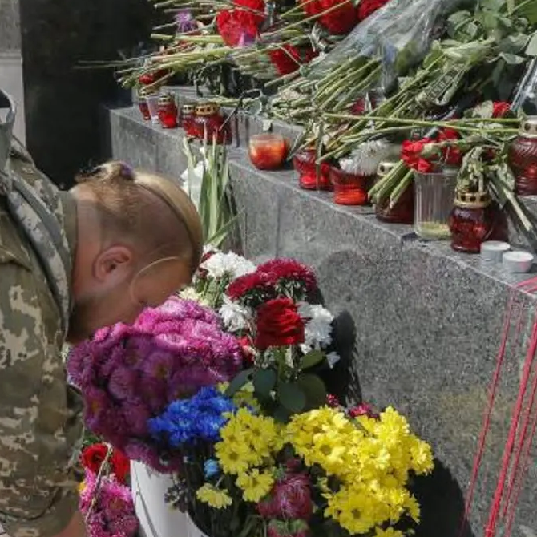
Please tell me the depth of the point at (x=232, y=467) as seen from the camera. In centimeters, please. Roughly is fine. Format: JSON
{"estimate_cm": 110}
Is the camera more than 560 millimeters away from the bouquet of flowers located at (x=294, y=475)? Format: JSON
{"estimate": true}
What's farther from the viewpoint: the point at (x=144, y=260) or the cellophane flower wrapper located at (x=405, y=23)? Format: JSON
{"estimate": "cellophane flower wrapper located at (x=405, y=23)"}
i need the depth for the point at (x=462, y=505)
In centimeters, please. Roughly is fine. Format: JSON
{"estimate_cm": 111}
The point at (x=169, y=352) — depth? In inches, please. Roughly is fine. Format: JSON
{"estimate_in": 49}
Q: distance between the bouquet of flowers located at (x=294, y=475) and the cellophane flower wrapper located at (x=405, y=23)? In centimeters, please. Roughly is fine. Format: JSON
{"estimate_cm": 80}
